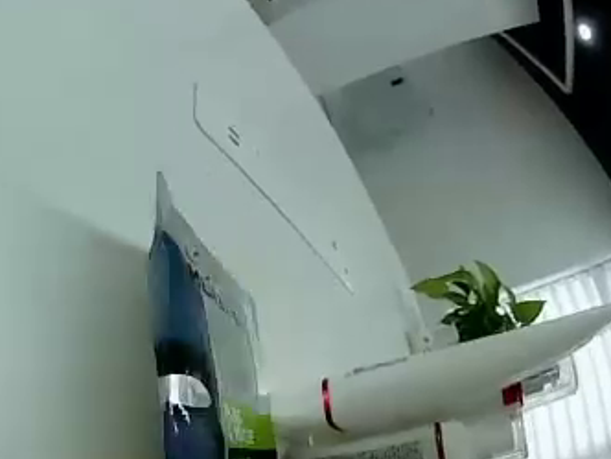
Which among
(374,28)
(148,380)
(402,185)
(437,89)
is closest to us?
(148,380)

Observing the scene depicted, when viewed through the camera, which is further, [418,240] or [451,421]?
[418,240]

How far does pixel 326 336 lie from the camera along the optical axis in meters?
0.302

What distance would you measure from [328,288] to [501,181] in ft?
8.676

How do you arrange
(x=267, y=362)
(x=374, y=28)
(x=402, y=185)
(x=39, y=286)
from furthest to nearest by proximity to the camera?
(x=402, y=185)
(x=374, y=28)
(x=267, y=362)
(x=39, y=286)

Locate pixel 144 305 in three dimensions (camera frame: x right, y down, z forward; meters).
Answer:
(-0.056, 0.026, 0.125)

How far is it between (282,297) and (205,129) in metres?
0.117

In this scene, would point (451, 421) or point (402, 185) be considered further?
point (402, 185)

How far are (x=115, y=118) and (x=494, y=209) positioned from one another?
8.950 ft

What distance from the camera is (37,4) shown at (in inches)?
4.88

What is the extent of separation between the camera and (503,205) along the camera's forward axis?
2470 mm

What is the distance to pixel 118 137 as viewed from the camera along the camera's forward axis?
0.147 metres

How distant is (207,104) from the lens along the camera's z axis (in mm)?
254

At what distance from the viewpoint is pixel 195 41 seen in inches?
11.40

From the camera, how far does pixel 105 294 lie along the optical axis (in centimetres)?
11.0

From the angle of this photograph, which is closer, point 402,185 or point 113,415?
point 113,415

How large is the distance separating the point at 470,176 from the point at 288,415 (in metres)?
2.831

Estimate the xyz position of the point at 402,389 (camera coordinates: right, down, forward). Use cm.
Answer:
(4.5, 6.8, 15.8)

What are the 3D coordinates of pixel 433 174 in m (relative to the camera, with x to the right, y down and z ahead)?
(0.964, -0.432, 2.791)

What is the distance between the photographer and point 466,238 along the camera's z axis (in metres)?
2.468

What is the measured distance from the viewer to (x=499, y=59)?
308.8 cm

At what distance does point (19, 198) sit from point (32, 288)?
2.8 cm

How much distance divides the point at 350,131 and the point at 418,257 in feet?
4.240
